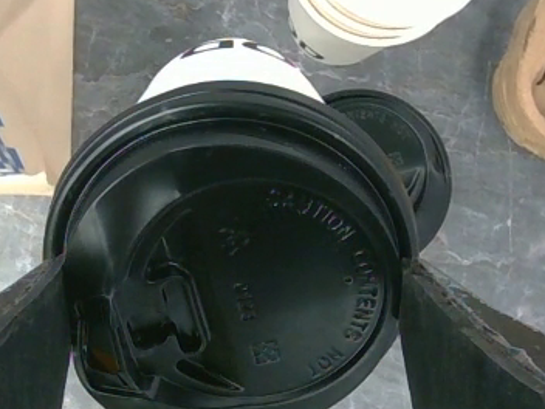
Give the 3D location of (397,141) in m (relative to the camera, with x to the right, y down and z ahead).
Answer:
(0.058, -0.029, 0.317)

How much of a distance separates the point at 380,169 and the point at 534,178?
33.8cm

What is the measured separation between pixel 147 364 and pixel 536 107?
0.979 feet

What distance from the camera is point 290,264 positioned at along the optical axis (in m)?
0.15

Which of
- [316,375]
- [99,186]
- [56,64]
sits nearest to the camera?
[99,186]

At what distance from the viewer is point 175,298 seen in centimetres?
14.6

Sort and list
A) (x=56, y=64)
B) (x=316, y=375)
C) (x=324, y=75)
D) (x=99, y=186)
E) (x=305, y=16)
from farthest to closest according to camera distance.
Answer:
(x=324, y=75) → (x=56, y=64) → (x=305, y=16) → (x=316, y=375) → (x=99, y=186)

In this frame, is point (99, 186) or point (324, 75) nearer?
point (99, 186)

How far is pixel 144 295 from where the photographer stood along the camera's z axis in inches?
5.66

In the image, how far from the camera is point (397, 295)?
0.15m

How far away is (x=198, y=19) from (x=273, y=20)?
4.8cm

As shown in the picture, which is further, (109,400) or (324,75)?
(324,75)

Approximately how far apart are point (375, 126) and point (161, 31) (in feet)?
0.58

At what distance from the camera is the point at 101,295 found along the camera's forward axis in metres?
0.14

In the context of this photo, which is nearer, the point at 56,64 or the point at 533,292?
the point at 56,64

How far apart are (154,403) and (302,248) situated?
0.05 m

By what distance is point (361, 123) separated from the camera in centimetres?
31.5

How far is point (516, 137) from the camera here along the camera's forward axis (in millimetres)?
396

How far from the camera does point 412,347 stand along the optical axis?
0.14 meters

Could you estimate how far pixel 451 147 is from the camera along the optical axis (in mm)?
444

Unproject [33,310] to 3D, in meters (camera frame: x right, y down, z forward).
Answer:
(-0.041, 0.018, 0.112)

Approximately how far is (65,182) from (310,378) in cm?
7.2

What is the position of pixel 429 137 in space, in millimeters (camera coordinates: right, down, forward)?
(75, -32, 323)
